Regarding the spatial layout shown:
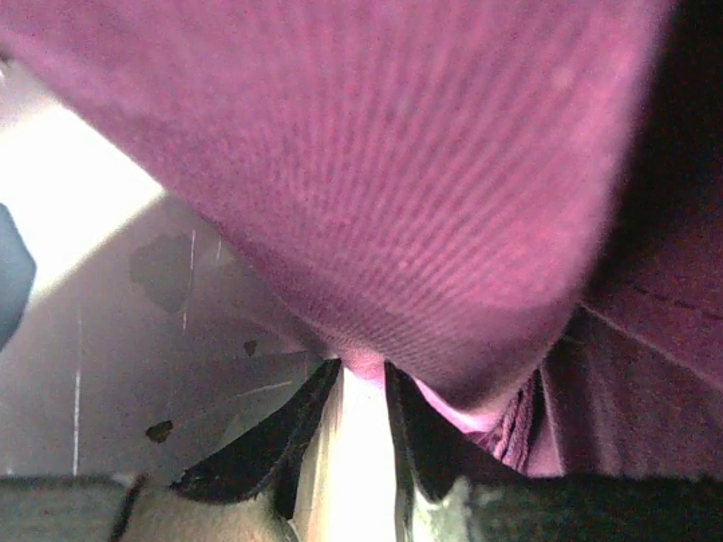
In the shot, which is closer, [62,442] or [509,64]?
[509,64]

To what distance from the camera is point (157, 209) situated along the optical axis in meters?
0.069

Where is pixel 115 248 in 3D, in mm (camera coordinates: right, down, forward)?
(-30, -3, 65)

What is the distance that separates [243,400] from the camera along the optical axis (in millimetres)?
106

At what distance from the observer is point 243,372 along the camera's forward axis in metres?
0.103

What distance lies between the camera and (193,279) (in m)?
0.081

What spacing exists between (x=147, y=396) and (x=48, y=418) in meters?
0.017

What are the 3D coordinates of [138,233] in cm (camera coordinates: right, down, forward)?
(-2.8, -0.5, 6.8)

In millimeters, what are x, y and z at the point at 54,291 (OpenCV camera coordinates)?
(-33, 2, 58)

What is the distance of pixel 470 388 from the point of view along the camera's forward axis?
0.331 ft

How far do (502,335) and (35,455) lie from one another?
0.208 feet

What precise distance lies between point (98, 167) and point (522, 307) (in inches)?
2.21

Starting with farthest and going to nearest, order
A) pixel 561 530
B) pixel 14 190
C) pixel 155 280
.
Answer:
pixel 155 280
pixel 14 190
pixel 561 530

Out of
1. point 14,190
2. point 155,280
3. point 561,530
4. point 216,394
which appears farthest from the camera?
point 216,394

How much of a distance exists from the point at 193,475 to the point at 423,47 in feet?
0.207

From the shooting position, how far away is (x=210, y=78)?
0.051 metres

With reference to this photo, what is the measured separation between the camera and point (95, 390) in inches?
2.67

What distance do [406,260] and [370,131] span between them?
2.1 centimetres

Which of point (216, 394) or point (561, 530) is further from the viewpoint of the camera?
point (216, 394)

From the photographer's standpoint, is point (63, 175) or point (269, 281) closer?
point (63, 175)

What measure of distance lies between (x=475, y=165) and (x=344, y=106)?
0.049 feet

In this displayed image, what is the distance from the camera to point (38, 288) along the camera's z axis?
0.056 meters

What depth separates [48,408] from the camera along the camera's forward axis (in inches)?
2.43
